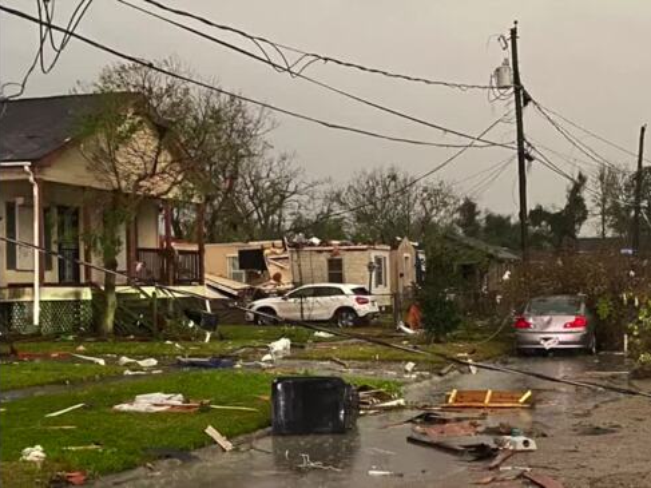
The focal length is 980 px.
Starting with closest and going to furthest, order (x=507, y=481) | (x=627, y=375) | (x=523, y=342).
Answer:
(x=507, y=481), (x=627, y=375), (x=523, y=342)

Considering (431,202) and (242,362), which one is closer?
(242,362)

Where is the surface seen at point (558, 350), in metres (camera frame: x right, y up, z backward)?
(5.60, -2.57, -23.31)

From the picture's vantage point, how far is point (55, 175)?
27879mm

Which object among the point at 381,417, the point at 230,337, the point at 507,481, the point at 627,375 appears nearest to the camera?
the point at 507,481

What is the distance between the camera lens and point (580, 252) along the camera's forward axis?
95.5ft

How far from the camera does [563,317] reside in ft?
76.0

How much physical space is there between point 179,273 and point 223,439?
23.1 m

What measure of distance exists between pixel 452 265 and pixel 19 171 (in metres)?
14.4

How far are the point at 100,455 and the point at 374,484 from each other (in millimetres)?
2806

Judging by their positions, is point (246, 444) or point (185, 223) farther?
point (185, 223)

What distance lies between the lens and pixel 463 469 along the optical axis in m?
9.58

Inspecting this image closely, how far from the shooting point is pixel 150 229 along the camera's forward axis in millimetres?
34793

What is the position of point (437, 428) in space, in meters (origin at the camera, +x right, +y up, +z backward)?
(1.40, -2.29, -12.10)

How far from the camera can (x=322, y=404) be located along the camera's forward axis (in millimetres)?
11848

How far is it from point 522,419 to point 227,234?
42.7 m

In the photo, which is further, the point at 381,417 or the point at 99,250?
the point at 99,250

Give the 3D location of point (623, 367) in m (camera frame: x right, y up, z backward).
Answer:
(6.28, -2.59, -20.35)

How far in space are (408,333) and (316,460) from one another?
19.9 m

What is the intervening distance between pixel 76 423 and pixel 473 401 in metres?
5.80

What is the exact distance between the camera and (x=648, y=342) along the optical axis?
1821 centimetres

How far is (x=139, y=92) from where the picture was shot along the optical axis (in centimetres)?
2792

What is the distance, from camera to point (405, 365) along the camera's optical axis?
2105cm
